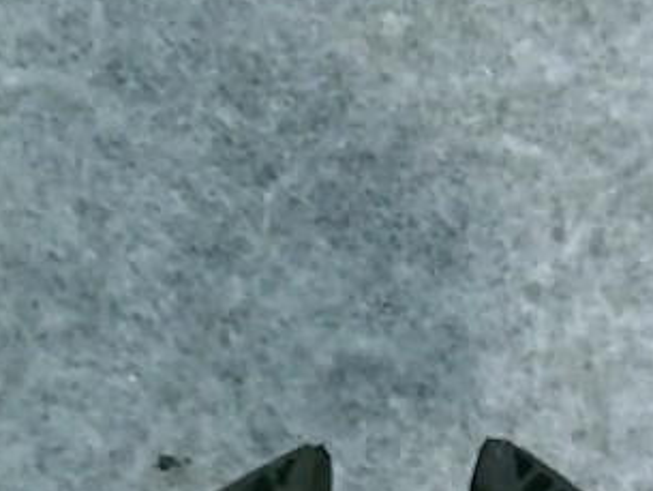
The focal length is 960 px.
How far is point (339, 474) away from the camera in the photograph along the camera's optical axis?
0.14 m

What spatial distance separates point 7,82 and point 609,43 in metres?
0.09

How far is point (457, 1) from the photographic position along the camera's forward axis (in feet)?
0.48

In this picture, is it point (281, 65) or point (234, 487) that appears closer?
point (234, 487)

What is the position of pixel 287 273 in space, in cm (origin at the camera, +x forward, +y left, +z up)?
(14.5, 0.6, -0.4)

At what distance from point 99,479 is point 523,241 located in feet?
0.24

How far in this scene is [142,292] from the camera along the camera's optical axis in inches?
5.83

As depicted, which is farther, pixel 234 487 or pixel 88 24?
pixel 88 24

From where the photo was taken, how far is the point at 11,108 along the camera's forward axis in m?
0.15

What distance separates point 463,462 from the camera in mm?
140

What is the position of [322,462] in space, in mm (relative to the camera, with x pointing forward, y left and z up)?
(121, 1, -27)

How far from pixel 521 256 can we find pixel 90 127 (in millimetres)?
67

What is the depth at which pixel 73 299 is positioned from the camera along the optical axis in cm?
15.0

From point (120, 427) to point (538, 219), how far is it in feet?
0.23

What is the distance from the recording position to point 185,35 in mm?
151

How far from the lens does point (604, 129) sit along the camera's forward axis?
5.56 inches

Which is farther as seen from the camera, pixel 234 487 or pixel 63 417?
pixel 63 417

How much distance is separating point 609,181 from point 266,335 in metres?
0.06

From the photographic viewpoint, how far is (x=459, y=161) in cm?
14.4

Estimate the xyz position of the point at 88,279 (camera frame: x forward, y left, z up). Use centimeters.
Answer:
(15.0, 3.5, -0.5)

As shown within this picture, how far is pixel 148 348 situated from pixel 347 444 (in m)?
0.03
